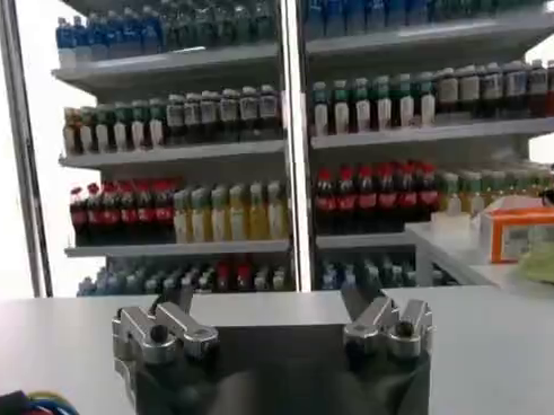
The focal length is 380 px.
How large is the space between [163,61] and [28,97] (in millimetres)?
1261

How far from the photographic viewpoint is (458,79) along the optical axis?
1.32 meters

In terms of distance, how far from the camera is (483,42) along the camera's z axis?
4.499 feet

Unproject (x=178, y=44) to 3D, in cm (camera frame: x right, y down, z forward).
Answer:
(-37.5, -62.0, 141.4)

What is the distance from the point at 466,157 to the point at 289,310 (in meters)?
1.39

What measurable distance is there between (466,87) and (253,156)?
0.86m

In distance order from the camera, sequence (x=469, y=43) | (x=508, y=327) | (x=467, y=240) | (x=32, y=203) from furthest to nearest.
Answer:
(x=32, y=203) → (x=469, y=43) → (x=467, y=240) → (x=508, y=327)

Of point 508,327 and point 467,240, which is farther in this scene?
point 467,240

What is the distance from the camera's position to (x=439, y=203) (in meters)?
1.33

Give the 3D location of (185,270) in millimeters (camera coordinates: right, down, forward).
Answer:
(-390, 266, 1567)

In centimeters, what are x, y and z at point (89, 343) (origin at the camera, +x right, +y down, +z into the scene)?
(-24.3, 17.6, 46.7)

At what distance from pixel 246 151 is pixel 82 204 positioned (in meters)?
0.69

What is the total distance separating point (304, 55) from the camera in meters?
1.22

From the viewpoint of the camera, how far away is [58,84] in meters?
2.07

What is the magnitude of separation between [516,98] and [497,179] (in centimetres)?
28.3

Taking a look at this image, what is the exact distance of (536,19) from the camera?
1280 millimetres

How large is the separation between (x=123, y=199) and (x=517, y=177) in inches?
56.20

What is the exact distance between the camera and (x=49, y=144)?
2.11 m

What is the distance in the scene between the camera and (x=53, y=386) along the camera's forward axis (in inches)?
14.68

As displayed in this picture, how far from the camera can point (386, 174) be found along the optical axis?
135.1cm

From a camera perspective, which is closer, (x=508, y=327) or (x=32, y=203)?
(x=508, y=327)

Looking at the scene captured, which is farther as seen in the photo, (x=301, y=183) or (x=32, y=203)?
(x=32, y=203)

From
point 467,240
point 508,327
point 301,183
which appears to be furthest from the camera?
point 301,183
